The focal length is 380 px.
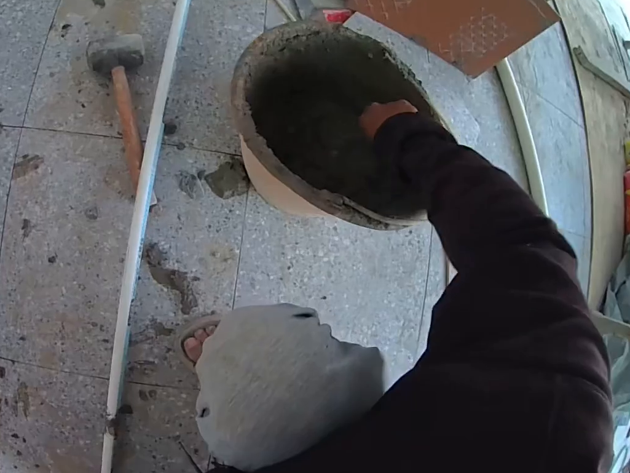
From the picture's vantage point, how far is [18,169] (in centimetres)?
45.2

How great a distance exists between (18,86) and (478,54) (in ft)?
3.114

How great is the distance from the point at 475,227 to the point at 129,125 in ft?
1.591

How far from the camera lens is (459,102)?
0.813m

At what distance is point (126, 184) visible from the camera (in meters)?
0.526

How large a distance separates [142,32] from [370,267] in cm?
58.9

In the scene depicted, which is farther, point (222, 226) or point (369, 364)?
point (222, 226)

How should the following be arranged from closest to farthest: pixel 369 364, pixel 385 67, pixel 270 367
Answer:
pixel 270 367 < pixel 369 364 < pixel 385 67

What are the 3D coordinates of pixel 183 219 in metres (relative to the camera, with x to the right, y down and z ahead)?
(-0.205, -0.027, 0.569)

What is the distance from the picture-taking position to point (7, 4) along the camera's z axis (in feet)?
1.378

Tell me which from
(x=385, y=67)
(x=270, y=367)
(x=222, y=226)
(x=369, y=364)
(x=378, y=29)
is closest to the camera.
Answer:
(x=270, y=367)

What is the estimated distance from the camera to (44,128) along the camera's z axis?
47.1cm

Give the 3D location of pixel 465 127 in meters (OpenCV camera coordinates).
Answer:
(0.359, -0.236, 0.801)

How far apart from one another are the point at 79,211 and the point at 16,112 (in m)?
0.211

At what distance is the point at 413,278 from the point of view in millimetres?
750

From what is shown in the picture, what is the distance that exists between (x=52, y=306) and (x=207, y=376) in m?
0.397

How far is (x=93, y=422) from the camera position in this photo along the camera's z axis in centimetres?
49.4

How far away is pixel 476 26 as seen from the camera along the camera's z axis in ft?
2.237

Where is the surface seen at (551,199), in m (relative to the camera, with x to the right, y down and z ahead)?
(0.712, -0.092, 0.950)

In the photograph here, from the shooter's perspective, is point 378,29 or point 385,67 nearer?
point 385,67

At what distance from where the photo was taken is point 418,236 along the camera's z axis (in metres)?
0.757

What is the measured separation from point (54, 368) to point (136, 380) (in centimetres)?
13.9

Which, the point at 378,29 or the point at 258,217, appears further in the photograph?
the point at 378,29
